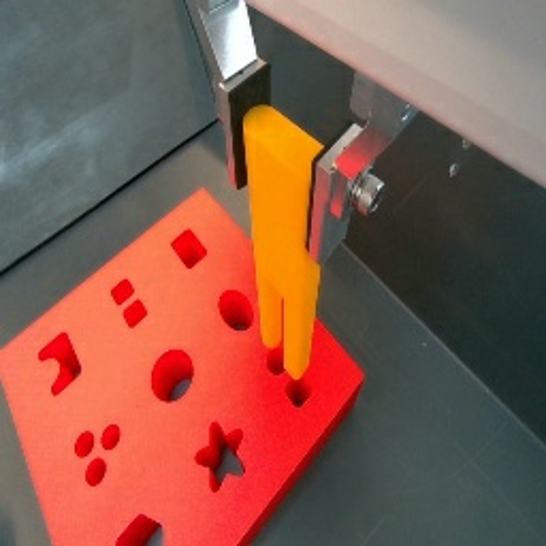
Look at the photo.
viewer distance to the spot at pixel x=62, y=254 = 15.8 inches
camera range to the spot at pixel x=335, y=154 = 4.5 inches
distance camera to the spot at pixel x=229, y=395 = 10.6 inches
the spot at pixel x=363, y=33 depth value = 3.0 inches
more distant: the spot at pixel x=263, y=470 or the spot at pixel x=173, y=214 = the spot at pixel x=173, y=214
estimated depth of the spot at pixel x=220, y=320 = 11.8 inches
